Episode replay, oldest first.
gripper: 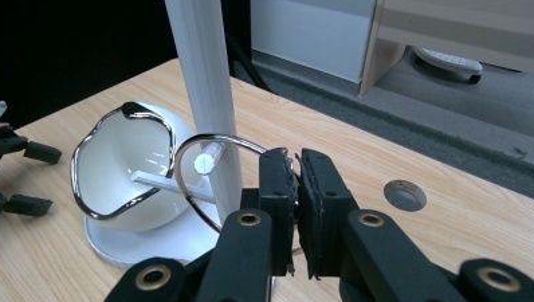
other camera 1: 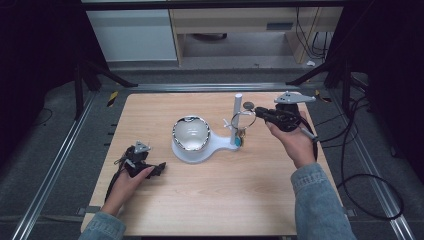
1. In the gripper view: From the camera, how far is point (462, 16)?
1.157 m
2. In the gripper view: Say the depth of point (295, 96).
1.693 m
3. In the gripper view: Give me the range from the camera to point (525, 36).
1.077 m
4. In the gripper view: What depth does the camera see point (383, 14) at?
1.331 m
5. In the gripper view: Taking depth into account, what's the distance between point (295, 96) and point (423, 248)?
1.452 m
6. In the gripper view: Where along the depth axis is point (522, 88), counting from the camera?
1.636 m
